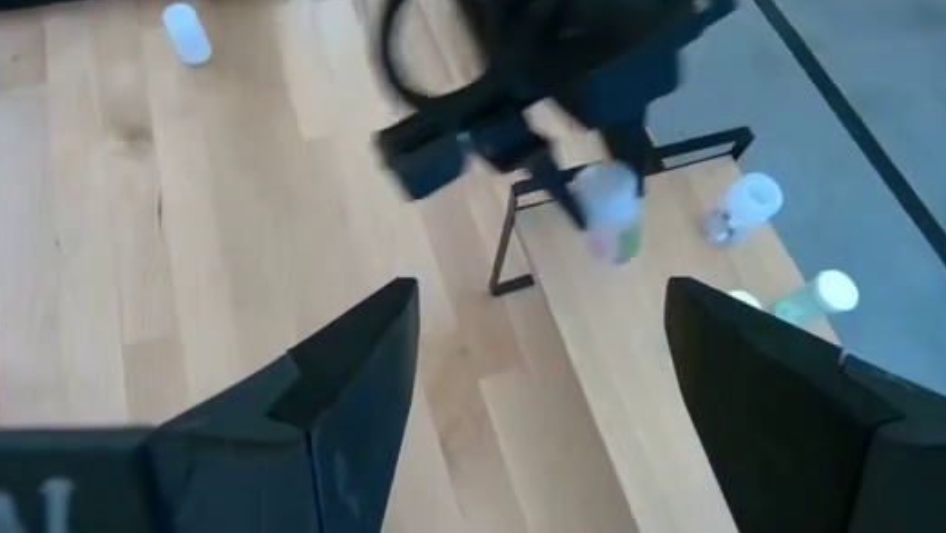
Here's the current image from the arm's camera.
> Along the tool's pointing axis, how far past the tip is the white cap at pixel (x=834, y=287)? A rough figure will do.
23 cm or so.
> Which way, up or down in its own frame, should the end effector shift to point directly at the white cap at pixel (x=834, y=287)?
Go down.
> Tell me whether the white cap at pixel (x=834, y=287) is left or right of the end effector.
My answer: right.
